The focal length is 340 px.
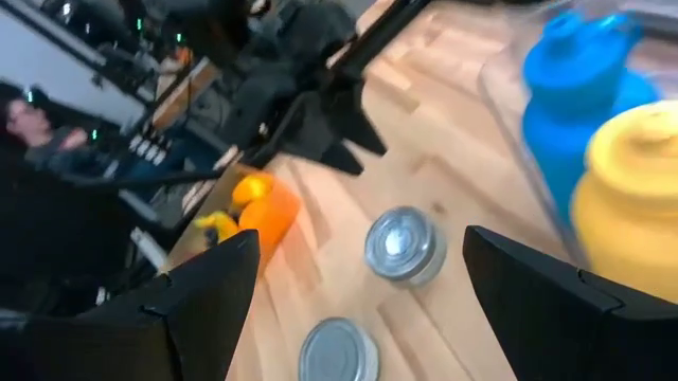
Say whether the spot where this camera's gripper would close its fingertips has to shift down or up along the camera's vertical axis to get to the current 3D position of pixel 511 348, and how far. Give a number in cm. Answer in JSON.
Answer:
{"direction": "down", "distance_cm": 2.0}

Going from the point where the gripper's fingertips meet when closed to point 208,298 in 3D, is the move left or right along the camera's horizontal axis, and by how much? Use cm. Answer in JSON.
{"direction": "left", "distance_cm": 3.8}

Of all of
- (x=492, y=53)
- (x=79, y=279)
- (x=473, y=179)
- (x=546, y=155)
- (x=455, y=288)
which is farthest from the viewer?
(x=79, y=279)

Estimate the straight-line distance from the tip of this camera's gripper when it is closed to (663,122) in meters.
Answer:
0.120

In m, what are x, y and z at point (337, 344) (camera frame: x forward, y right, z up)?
(0.363, 0.001, -0.162)

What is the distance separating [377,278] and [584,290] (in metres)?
0.355

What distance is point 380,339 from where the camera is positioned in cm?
36.9

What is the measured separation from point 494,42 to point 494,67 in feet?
0.162

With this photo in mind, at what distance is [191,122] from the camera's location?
160.0 cm

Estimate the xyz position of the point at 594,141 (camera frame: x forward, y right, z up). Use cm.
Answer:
(15.5, 11.7, 2.3)

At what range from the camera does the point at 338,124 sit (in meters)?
0.358

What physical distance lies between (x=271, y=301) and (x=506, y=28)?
513 millimetres

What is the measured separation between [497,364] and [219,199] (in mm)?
536

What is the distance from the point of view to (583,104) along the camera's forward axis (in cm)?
18.8

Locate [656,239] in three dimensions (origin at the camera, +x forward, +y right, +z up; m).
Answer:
(0.154, 0.144, -0.022)

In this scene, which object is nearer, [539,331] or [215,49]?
[539,331]

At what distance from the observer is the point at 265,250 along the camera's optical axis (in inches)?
21.46

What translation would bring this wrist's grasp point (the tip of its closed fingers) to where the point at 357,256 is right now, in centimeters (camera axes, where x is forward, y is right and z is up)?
(33.6, 1.7, -6.5)

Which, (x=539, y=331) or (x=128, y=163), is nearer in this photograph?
(x=539, y=331)

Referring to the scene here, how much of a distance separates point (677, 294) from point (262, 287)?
18.51 inches

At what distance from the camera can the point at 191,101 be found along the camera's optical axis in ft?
4.967

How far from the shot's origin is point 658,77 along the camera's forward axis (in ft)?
1.073

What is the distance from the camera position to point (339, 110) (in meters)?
0.354

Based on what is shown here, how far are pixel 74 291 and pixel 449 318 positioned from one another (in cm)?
80.7

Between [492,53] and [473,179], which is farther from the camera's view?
[492,53]

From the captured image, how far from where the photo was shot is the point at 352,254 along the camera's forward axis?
1.483 ft

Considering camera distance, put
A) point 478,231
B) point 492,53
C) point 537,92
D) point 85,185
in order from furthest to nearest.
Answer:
point 85,185 > point 492,53 > point 537,92 > point 478,231
